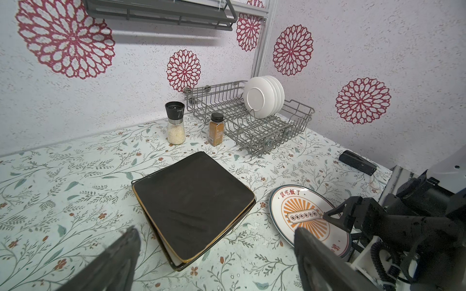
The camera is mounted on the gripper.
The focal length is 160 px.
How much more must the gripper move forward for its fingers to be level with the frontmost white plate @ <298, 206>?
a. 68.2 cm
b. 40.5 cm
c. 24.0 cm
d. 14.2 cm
c
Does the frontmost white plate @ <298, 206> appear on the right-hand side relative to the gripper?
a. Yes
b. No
a
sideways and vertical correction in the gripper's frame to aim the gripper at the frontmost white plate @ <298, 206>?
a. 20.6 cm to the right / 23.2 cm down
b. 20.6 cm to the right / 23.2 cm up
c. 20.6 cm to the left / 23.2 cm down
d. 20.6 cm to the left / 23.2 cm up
a
